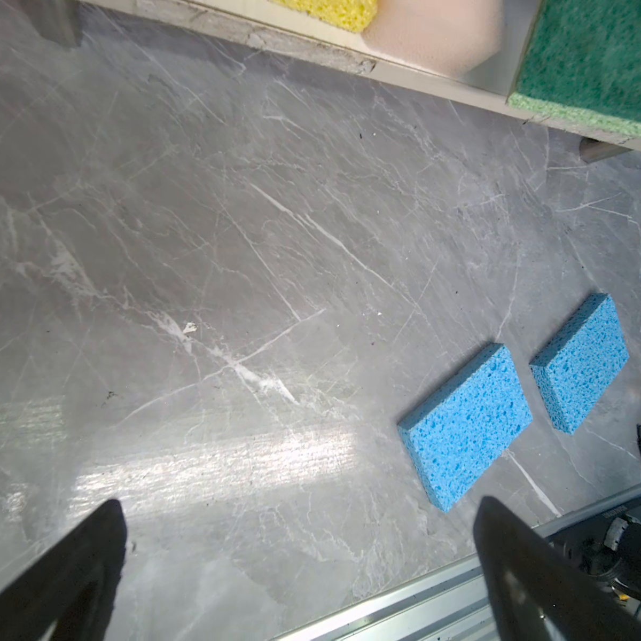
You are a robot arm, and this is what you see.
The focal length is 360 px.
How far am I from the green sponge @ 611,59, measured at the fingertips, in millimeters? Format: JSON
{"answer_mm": 218}

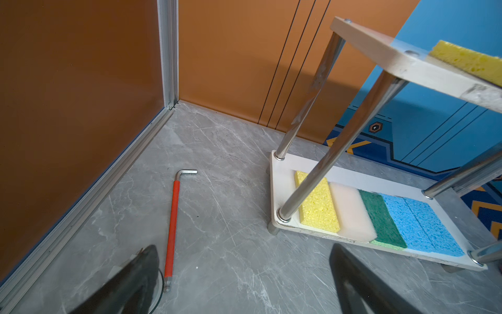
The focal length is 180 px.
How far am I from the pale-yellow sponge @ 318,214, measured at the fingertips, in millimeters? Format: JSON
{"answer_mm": 293}

